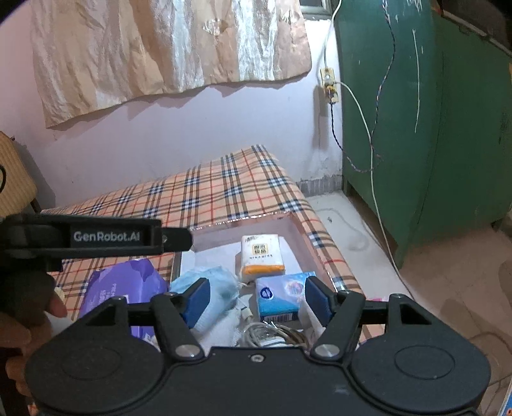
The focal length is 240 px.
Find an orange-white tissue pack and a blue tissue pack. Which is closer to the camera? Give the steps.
Orange-white tissue pack: at (262, 259), depth: about 30.4 cm
Blue tissue pack: at (280, 295), depth: about 25.8 cm
Compare the depths: 25.8 < 30.4
Closer: blue tissue pack
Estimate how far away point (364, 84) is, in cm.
72.6
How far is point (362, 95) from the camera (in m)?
0.763
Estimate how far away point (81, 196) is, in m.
1.043
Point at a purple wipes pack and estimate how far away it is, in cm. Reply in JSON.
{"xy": [136, 280], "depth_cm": 24.6}
